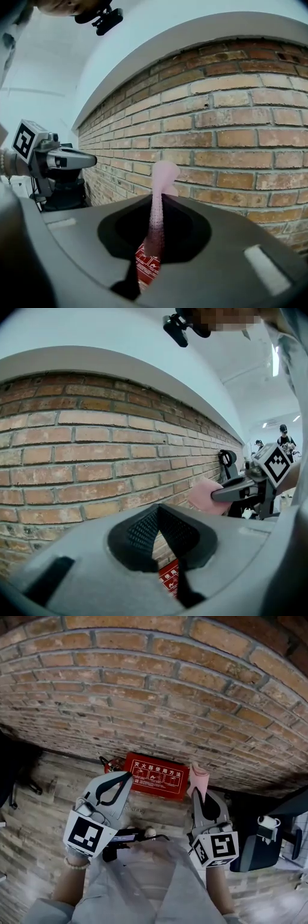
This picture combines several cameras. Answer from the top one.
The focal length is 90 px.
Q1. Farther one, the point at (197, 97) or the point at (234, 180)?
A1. point at (197, 97)

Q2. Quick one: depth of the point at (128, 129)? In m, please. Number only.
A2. 0.456

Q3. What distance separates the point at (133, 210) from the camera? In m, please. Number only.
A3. 0.069

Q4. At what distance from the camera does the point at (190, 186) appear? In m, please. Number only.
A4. 0.282

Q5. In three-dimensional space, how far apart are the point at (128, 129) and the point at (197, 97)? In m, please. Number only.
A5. 0.347

